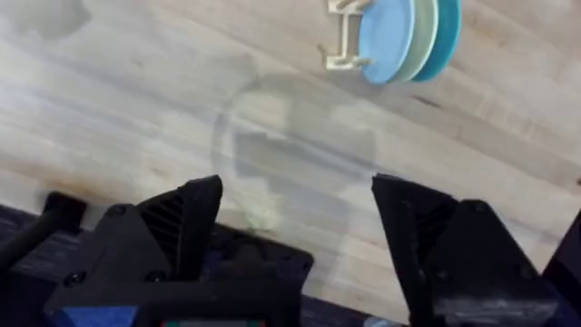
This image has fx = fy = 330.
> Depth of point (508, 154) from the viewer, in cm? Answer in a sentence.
It's roughly 51.2 cm from the lens.
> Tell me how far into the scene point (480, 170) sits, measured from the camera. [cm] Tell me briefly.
About 51.1 cm.
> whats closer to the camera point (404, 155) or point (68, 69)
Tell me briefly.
Point (68, 69).
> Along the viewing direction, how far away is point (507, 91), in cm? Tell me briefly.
Looks like 48.7 cm.
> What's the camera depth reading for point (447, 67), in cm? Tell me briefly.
Estimated at 46.5 cm.
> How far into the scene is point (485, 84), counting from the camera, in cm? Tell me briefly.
Estimated at 47.9 cm.
